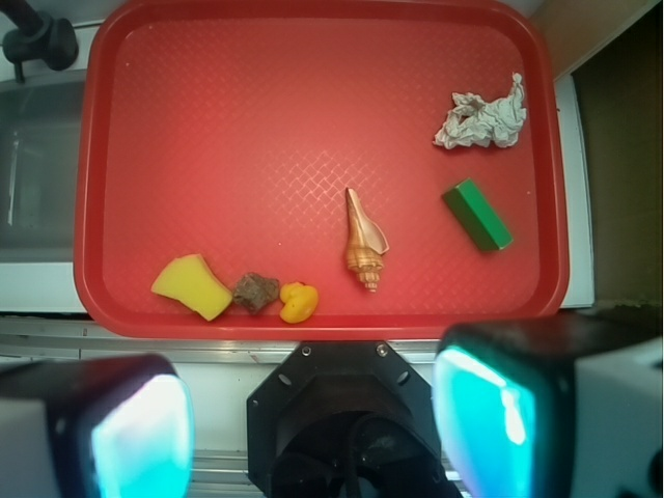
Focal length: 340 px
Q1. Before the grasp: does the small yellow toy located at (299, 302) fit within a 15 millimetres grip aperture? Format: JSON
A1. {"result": false}

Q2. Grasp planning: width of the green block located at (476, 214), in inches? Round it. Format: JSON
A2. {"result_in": 1}

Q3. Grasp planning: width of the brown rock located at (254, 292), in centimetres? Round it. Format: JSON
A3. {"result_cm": 3}

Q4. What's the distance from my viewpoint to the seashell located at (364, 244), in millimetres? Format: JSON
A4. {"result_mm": 259}

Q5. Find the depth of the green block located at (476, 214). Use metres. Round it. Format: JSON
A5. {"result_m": 0.26}

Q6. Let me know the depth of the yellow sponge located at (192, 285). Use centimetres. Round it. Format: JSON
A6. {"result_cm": 26}

